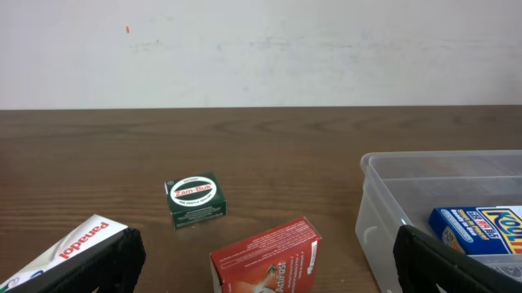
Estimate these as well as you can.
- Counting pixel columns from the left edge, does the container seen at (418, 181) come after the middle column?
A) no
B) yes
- B)
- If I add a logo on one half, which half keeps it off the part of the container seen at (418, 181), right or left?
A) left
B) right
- A)
